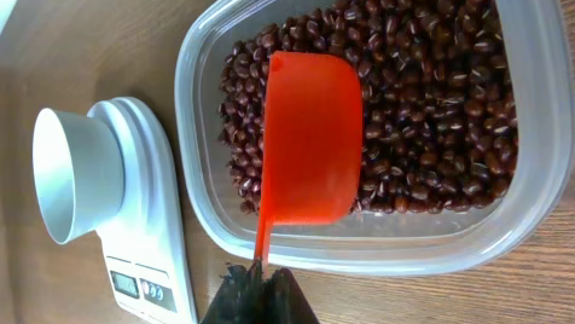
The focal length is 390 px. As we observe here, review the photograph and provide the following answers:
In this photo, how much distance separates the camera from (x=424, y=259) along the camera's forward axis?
0.119 m

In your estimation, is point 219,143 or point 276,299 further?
point 219,143

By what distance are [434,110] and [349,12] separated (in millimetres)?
52

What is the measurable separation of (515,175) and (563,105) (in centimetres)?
2.0

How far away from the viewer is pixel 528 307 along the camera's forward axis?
6.66 inches

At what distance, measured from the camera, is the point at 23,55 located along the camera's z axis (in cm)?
69.3

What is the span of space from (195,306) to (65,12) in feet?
1.434

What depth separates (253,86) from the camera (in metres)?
0.189

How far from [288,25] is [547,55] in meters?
0.110

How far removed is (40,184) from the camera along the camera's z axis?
1.225 feet

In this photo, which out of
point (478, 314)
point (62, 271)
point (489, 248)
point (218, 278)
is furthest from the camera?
point (62, 271)

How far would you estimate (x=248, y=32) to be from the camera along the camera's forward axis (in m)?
0.184

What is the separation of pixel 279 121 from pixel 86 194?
0.255 meters

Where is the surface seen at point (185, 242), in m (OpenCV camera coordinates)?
(-0.092, 0.072, 0.351)

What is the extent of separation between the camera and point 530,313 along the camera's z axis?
0.169m

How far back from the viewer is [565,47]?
96mm

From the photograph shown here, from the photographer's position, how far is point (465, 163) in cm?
14.6

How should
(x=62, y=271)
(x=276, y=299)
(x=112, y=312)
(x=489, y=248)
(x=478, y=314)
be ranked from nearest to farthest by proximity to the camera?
1. (x=276, y=299)
2. (x=489, y=248)
3. (x=478, y=314)
4. (x=112, y=312)
5. (x=62, y=271)

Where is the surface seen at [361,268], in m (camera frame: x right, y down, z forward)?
(0.024, 0.035, 0.133)

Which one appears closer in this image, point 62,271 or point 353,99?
point 353,99

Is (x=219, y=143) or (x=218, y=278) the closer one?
(x=219, y=143)

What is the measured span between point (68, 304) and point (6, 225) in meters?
0.472

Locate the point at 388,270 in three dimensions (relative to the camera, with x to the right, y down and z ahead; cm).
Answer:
(3.2, 3.4, 12.7)
